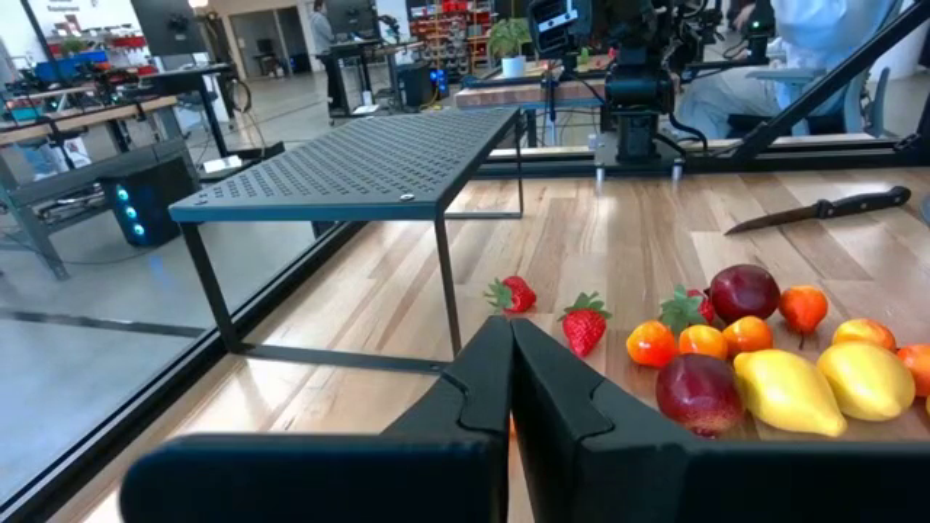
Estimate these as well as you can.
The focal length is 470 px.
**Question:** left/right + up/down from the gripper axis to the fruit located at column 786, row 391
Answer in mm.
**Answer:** You'd move 173 mm right and 104 mm down.

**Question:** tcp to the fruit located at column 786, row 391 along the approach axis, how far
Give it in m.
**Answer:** Approx. 0.131 m.

